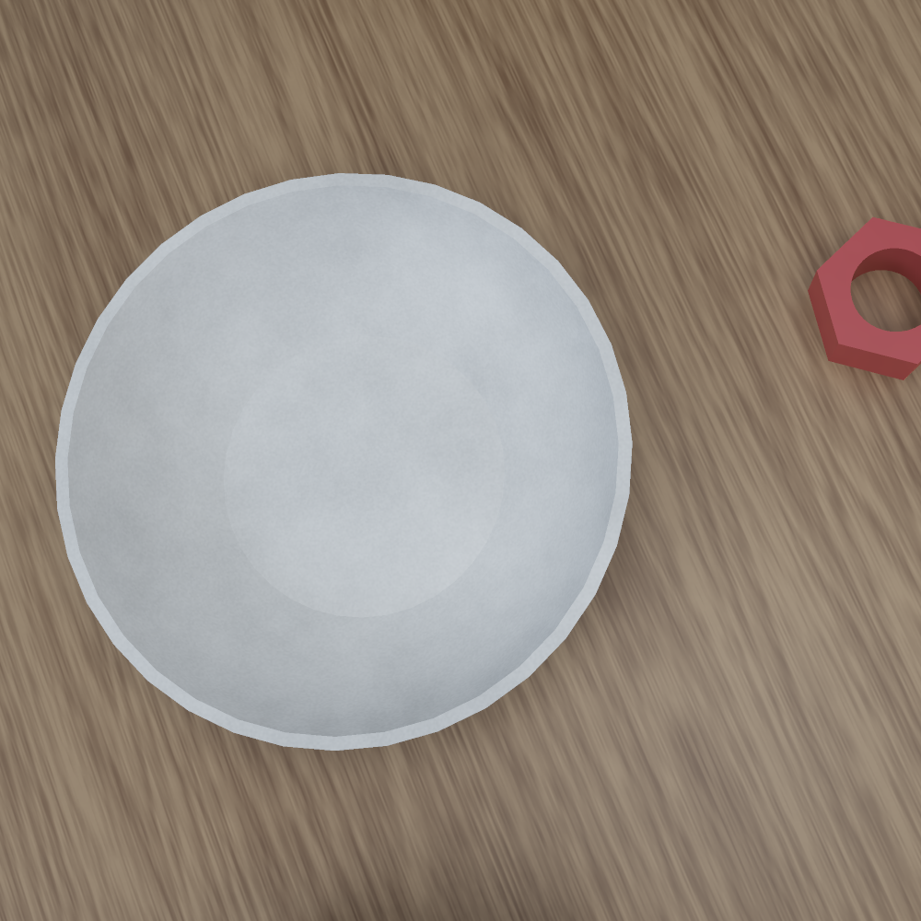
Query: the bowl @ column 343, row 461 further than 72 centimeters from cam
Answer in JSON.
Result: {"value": false}
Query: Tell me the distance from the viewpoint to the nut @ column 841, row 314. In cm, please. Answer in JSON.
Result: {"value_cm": 33.0}
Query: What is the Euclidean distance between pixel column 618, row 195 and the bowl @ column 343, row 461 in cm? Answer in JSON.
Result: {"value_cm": 9.7}
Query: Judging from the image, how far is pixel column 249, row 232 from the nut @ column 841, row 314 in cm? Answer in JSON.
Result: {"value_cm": 14.2}
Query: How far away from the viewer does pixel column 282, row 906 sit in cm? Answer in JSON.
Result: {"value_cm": 33.8}
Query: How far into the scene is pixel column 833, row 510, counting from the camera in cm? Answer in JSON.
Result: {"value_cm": 33.9}
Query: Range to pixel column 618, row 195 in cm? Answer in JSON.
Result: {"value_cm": 35.8}
